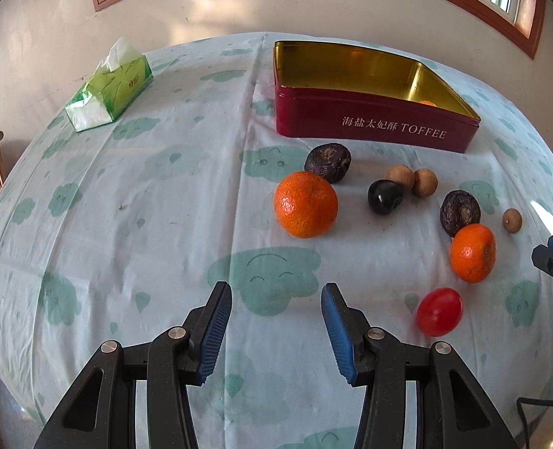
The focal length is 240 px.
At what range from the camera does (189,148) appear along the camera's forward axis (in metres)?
0.205

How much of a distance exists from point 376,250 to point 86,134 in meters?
0.388

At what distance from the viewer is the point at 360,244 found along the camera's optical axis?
0.152 metres

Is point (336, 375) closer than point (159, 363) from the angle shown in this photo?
No

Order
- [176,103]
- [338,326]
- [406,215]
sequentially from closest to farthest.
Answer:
[338,326] < [406,215] < [176,103]

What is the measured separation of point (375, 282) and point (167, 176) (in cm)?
18.2

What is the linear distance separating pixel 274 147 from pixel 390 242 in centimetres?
12.5

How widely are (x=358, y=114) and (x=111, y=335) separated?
26.0cm

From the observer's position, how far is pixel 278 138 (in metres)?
0.209

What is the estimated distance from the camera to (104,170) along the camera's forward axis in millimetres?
197

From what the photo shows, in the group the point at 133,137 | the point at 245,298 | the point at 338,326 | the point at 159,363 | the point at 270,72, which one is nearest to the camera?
the point at 159,363

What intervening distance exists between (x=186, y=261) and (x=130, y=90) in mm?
290

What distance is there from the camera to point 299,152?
199 mm

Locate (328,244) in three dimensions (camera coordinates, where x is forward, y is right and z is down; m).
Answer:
(0.153, 0.034, 0.013)

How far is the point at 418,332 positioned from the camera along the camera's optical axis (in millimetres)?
118

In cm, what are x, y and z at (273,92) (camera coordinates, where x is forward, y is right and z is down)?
(26.0, -0.4, -16.3)

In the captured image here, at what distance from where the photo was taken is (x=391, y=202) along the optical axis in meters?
0.152

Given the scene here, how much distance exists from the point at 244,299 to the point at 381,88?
12.97 inches

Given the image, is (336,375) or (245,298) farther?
(245,298)

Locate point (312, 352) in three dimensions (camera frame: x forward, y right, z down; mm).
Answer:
(117, 20, 71)

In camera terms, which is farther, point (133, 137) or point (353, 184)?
point (133, 137)

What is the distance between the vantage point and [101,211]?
169 mm

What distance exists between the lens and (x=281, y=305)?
132mm
